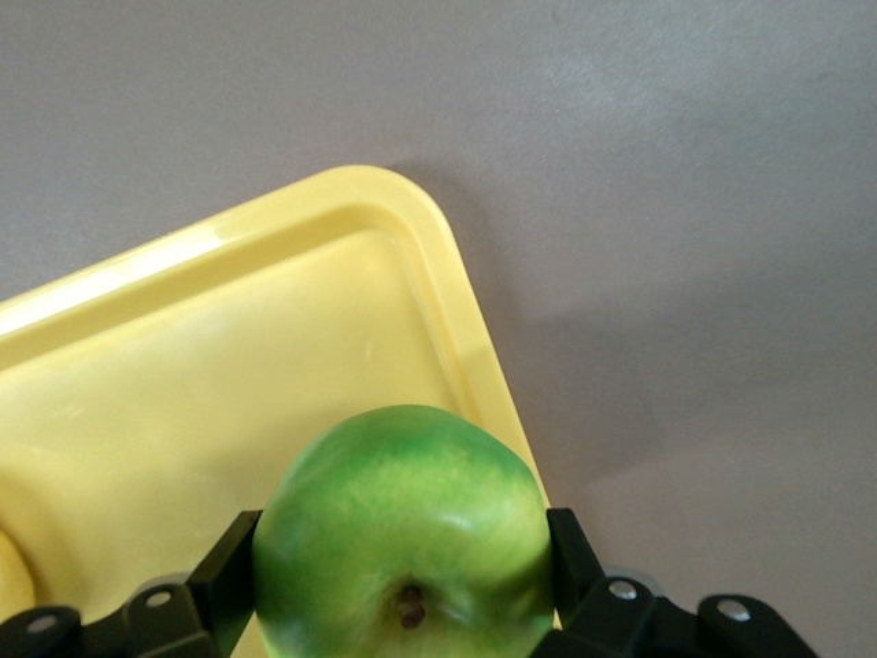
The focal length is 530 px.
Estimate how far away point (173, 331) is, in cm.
22.7
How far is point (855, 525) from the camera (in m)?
0.25
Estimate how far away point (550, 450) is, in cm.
24.1
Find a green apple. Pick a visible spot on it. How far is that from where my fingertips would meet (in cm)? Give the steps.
Where the fingertips would meet: at (406, 524), depth ≈ 16.4 cm
Green apple: at (403, 542), depth ≈ 11.9 cm
Forward = object depth − fingertip depth = 11.9 − 16.4 = -4.5 cm
Right of the fingertips ≈ 0.2 cm
Down from the fingertips ≈ -1.2 cm
Distance = √(forward² + right² + down²) = √((-4.5)² + 0.2² + (-1.2)²) = 4.7 cm
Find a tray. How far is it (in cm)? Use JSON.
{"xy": [169, 373], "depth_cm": 23.1}
